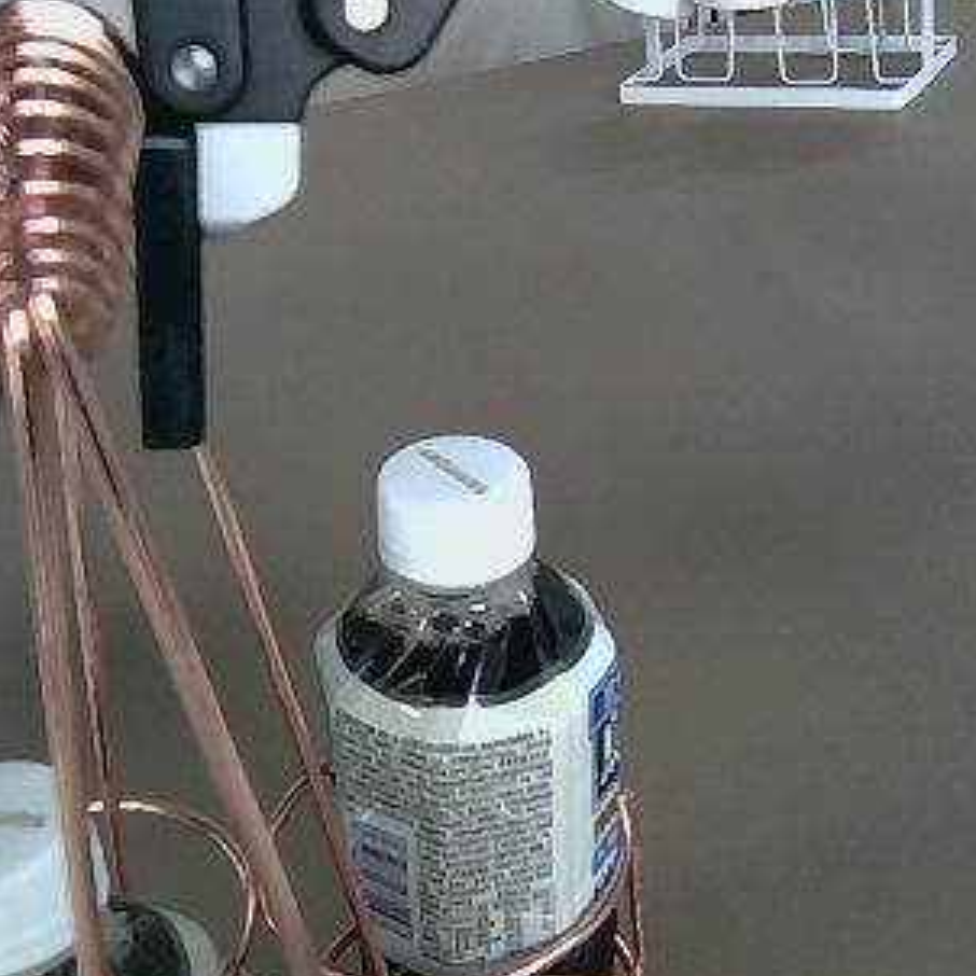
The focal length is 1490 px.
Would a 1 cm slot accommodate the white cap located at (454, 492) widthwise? no
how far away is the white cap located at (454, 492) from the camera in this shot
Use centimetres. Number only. 28.0
